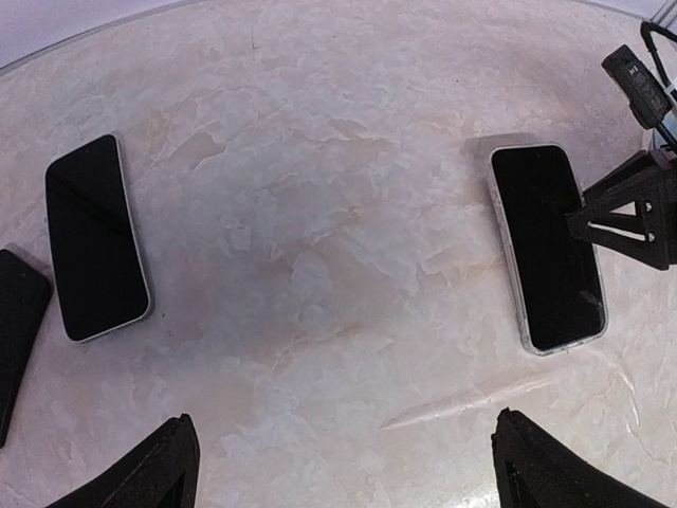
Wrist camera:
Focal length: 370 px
What direction, left or right, puts the gripper in line with the black phone case near [24, 286]?
Left
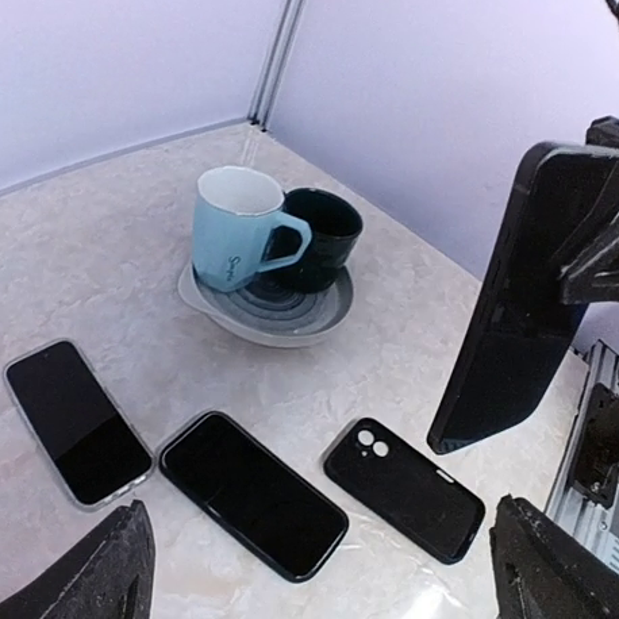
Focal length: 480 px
What direction, left or right, puts the gripper in line with the light blue mug near [230, 199]?
Left
